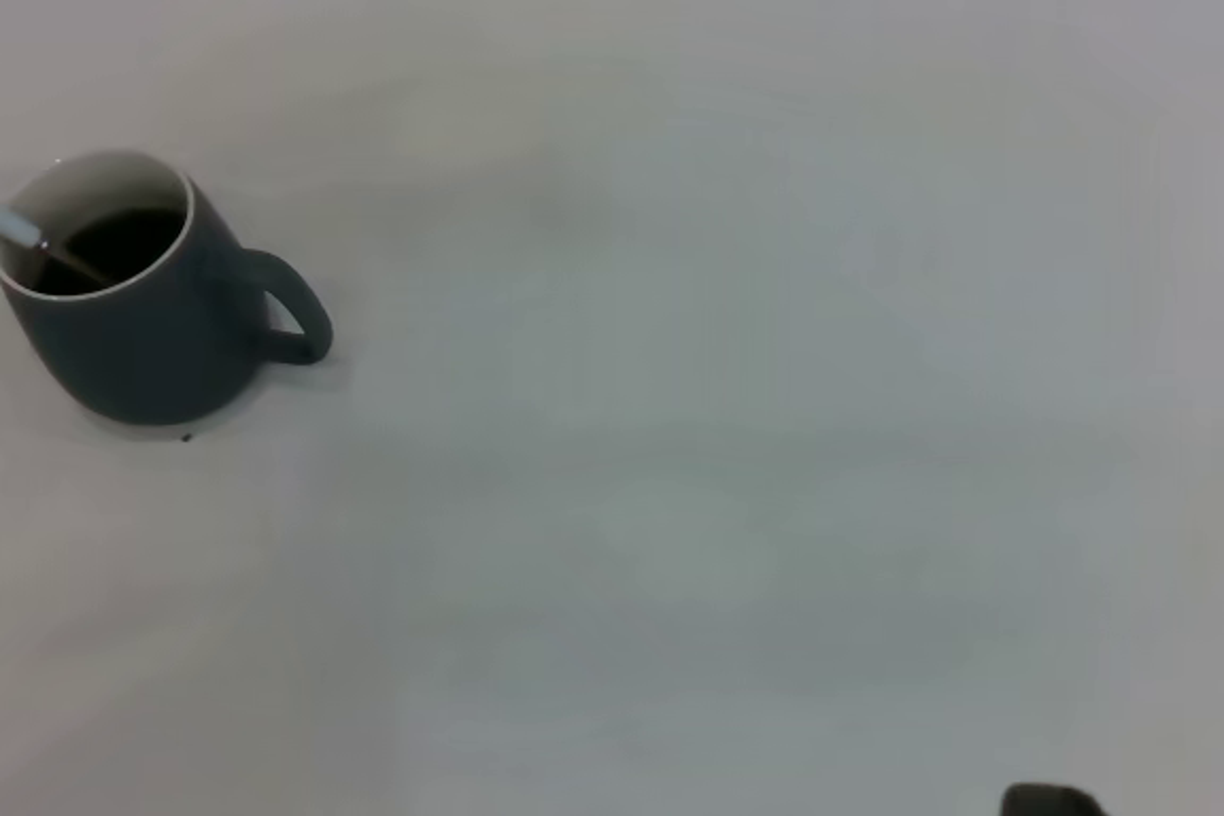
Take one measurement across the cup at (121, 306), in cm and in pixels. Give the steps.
True size ≈ 9.4 cm
Opposite edges: (41, 360), (230, 234)
Apparent size = √((230 − 41)² + (360 − 234)²) = 227 px
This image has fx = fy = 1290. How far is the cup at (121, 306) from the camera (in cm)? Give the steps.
Distance from the camera = focal length × true size / apparent size = 1290 × 9.4 / 227 = 53.4 cm
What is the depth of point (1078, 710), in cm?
49.2
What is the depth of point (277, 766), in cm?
48.6
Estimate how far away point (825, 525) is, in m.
0.534
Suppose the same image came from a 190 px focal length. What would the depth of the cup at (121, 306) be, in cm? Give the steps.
Distance from the camera = focal length × true size / apparent size = 190 × 9.4 / 227 = 7.9 cm
